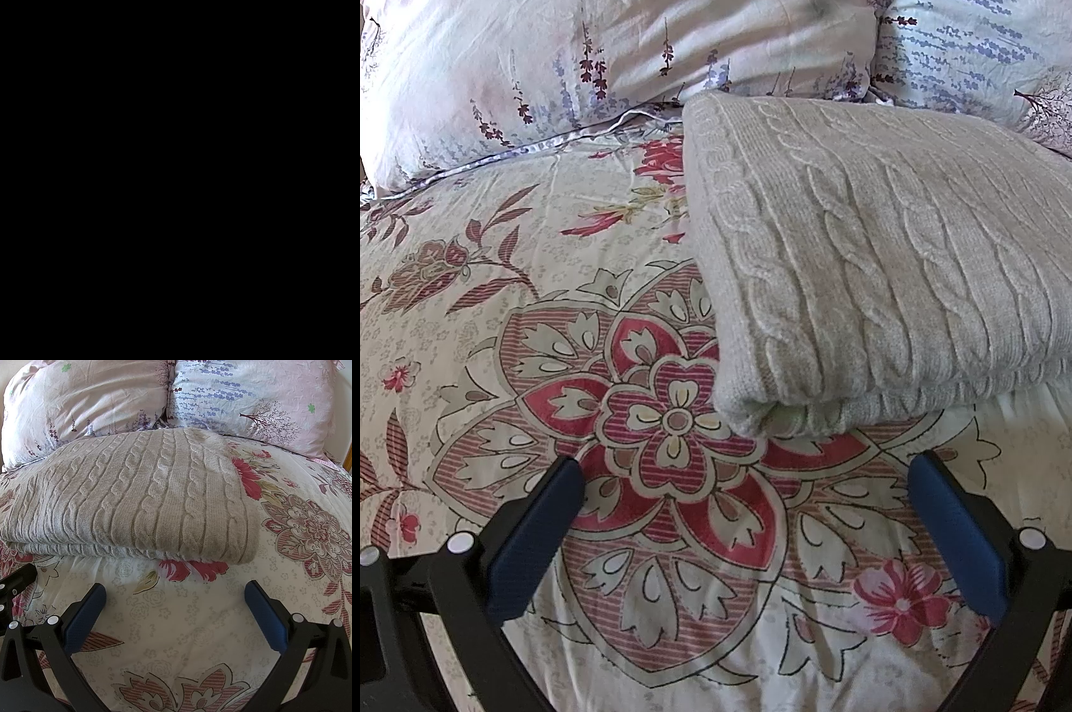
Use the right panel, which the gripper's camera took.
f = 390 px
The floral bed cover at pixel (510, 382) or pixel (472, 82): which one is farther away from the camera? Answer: pixel (472, 82)
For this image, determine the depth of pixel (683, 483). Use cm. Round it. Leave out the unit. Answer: 11
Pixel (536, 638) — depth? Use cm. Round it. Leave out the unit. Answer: 8
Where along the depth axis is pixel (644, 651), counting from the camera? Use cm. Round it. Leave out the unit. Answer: 8
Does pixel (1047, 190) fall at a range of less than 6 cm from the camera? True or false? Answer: False
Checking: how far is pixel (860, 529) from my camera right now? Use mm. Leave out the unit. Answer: 98
